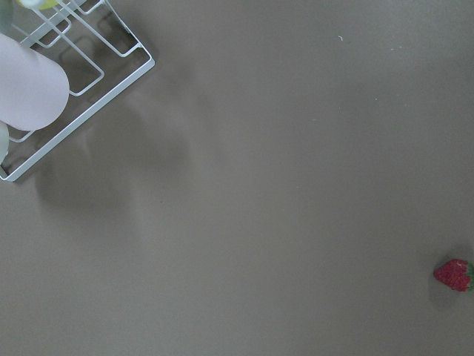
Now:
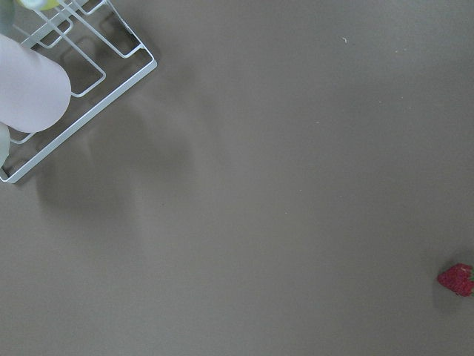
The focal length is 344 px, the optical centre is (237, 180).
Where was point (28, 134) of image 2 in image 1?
[27, 132]
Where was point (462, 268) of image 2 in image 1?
[458, 263]
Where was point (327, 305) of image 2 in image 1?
[324, 301]
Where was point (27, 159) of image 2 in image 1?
[26, 158]
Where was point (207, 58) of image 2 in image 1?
[204, 56]
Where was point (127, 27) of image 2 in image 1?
[124, 26]
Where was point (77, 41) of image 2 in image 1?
[75, 41]
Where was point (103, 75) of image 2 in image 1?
[101, 74]
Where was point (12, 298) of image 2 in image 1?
[11, 295]
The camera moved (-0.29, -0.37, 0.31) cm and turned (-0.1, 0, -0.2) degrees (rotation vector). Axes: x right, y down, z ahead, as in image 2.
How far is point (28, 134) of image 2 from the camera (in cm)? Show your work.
In image 1: (27, 132)
Lens distortion: small
With the camera's turn undone = (27, 132) rotated by (0.1, 0, 0.2) degrees = (27, 131)
Shift in y = 131 - 134 = -3 px, too small to triangulate
Estimated depth ≈ 41.1 cm
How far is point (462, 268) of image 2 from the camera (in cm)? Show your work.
In image 1: (458, 263)
Lens distortion: small
With the camera's turn undone = (458, 263) rotated by (0.1, 0, 0.2) degrees = (458, 263)
Shift in y = 263 - 268 = -5 px, too small to triangulate
Estimated depth ≈ 34.2 cm
